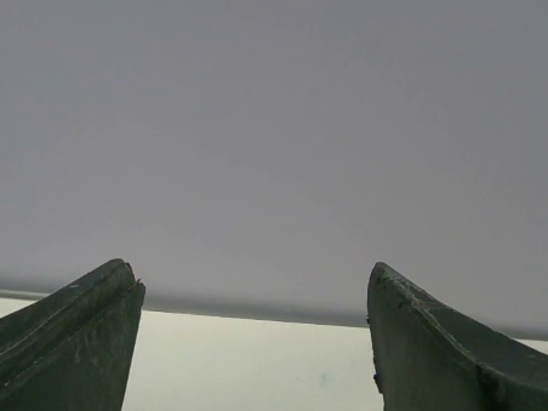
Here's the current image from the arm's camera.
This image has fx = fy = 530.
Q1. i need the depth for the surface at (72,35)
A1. It's 15.8 inches away.

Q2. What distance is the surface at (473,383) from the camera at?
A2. Roughly 2.7 inches from the viewpoint.

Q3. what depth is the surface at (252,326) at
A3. About 24.6 inches.

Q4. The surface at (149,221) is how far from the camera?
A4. The camera is 21.1 inches from the surface at (149,221).

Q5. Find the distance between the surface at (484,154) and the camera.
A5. Around 20.1 inches.

